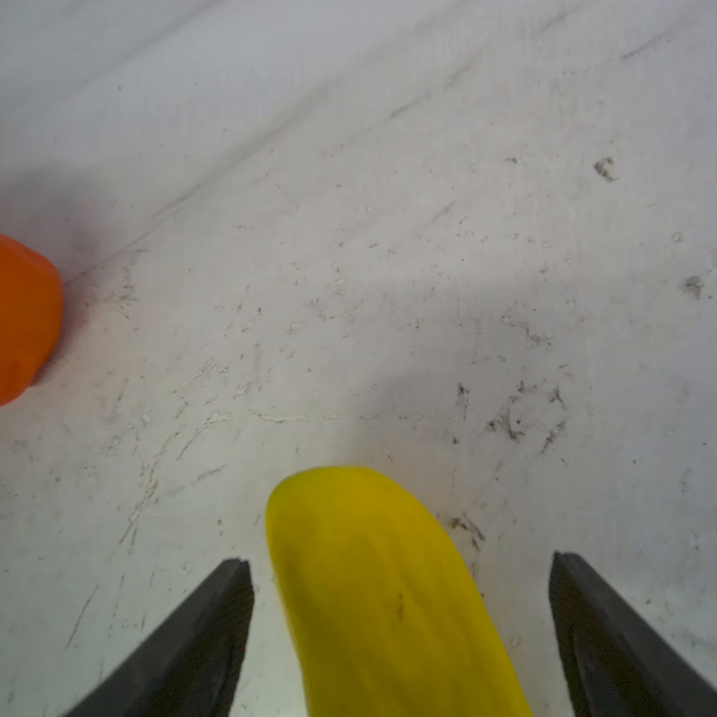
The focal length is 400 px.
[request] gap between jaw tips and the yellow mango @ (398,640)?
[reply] About 0.5 inches straight-line.
